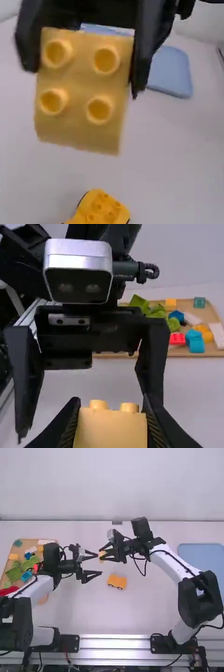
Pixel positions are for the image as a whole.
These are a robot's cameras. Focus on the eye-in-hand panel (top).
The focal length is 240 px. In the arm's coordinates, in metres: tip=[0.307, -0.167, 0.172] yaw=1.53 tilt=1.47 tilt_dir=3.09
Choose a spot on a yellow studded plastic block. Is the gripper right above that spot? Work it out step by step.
Yellow studded plastic block: pixel (82, 98)
Spot straight below the gripper: (112, 174)
Error right in the image ≈ -0.015 m
Error up in the image ≈ 0.000 m
Image right, in the arm's axes = (cos(yaw), sin(yaw)) = (cos(1.53), sin(1.53)) = (0.041, 0.999)
Image up, in the arm's axes = (-sin(yaw), cos(yaw)) = (-0.999, 0.041)
Move = error right × image right + error up × image up = -0.015 × (0.041, 0.999) + 0.000 × (-0.999, 0.041) = (-0.001, -0.015) m
Goal = tip + move = (0.307, -0.167) + (-0.001, -0.015) = (0.306, -0.182) m
Distance to move = √((-0.001)² + (-0.015)²) = 0.015 m
Lined up (within 0.02 m)? 0.015 < 0.02, so yes
